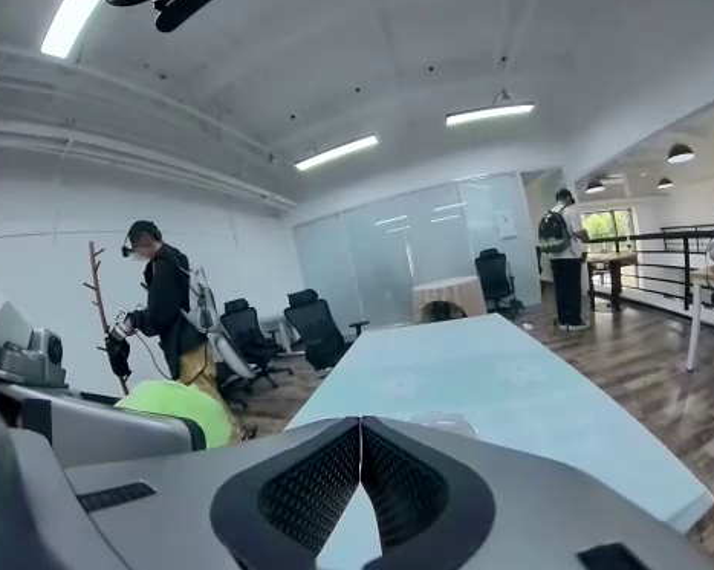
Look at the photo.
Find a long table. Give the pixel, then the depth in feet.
(491,382), 1.8 feet
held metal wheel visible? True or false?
false
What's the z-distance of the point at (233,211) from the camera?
10.9 feet
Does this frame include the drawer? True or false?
false
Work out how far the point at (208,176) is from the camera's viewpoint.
8.0 feet
